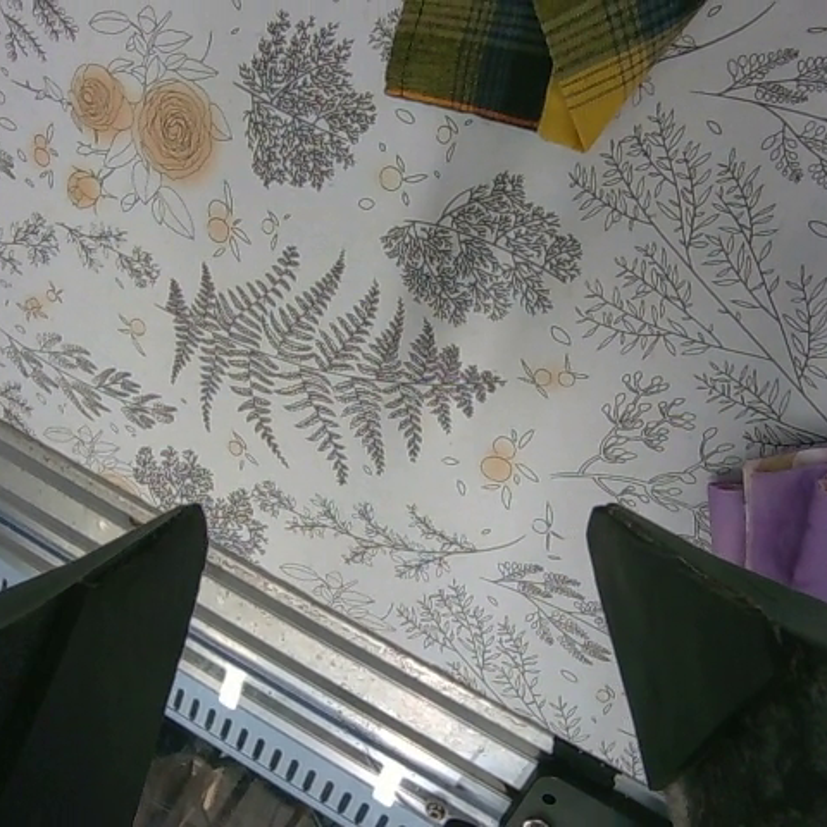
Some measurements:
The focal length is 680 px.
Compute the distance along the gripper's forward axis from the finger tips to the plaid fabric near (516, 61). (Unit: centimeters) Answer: 15.1 centimetres
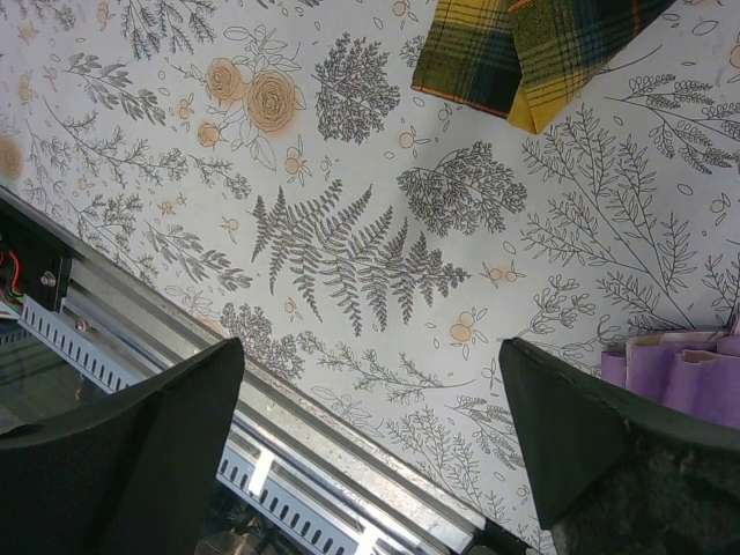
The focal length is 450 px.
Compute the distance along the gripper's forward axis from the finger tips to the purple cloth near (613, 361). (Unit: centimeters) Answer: 4.3 centimetres
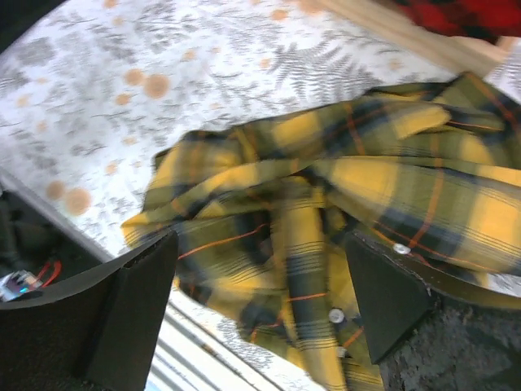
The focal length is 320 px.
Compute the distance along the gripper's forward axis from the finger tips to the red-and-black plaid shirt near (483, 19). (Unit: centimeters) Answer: 20.4 centimetres
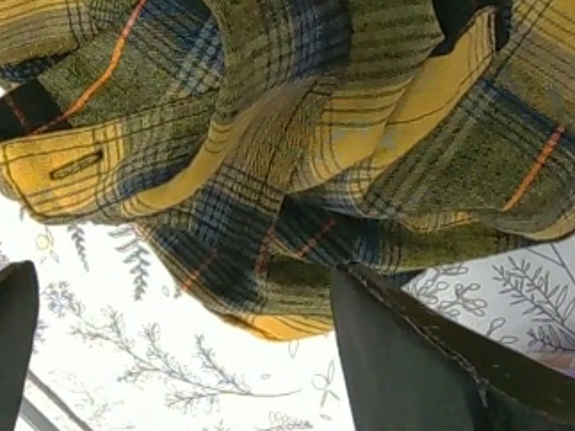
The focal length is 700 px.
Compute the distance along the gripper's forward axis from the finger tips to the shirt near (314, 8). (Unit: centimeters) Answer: 4.6 centimetres
